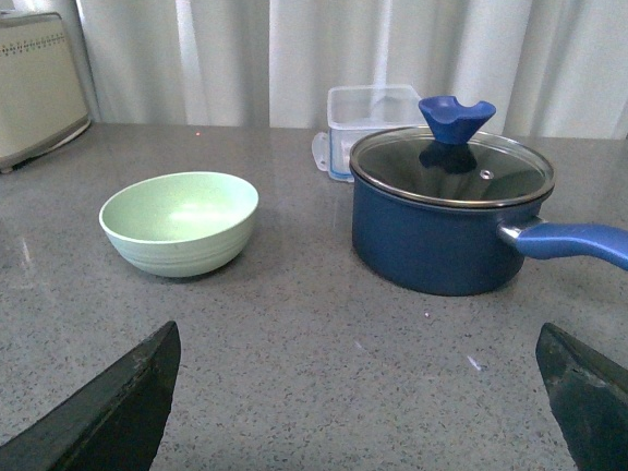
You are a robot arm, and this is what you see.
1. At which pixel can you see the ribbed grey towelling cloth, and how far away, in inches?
I'd need a view that shows the ribbed grey towelling cloth, and this one doesn't.
2. Point to the green bowl, then give the depth in inches.
(x=180, y=224), 17.0 inches
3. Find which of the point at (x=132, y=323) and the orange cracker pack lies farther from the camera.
I can't find the orange cracker pack in this picture.
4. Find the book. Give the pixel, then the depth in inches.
I can't tell, because I don't see any book.
5. distance from camera to the point at (x=398, y=305)?
Approximately 13.5 inches.
